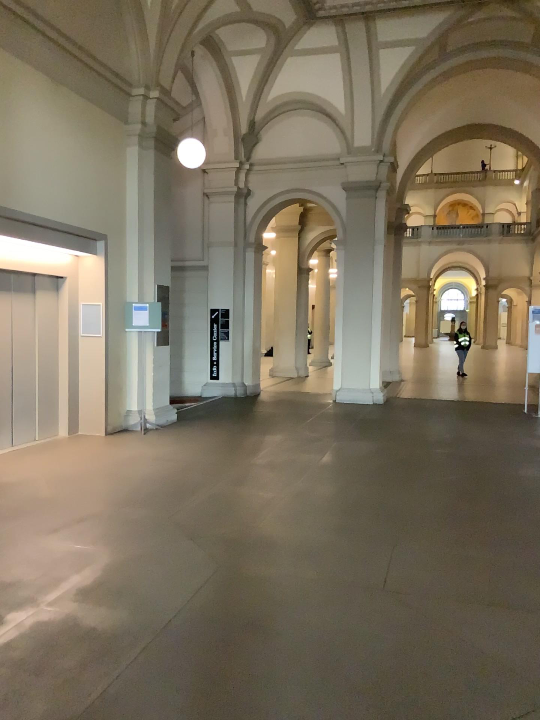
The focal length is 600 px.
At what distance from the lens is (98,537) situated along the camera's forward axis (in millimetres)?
4152

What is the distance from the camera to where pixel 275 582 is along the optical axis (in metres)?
3.54

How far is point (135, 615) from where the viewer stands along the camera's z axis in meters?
3.12

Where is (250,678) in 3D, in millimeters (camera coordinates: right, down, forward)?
(-81, 1425, 2615)

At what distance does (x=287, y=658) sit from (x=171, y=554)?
1.36 m

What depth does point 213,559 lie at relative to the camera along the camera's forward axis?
3.84 meters

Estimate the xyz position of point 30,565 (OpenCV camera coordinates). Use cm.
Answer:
(-147, 132, 369)

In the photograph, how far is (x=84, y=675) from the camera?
2.60m

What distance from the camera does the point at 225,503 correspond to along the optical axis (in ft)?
16.2

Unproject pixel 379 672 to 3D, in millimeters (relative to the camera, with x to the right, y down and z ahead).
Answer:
(496, 1432, 2674)

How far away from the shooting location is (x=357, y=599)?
3346mm

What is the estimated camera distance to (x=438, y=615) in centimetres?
319

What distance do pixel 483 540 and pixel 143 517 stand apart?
2506mm

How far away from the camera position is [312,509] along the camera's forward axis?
4852 mm
